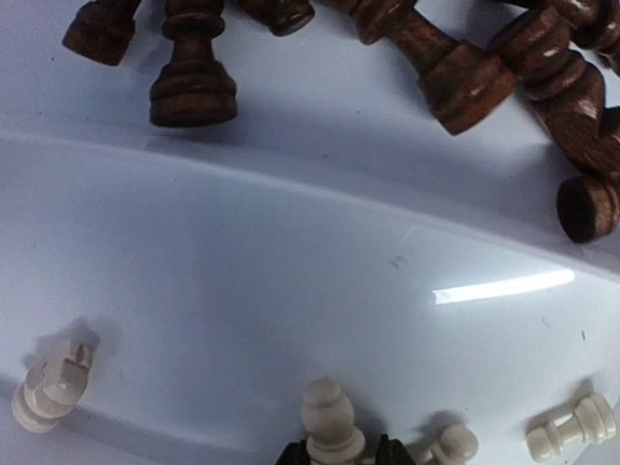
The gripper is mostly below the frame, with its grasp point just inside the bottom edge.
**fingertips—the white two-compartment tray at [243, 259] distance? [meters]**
0.061 meters

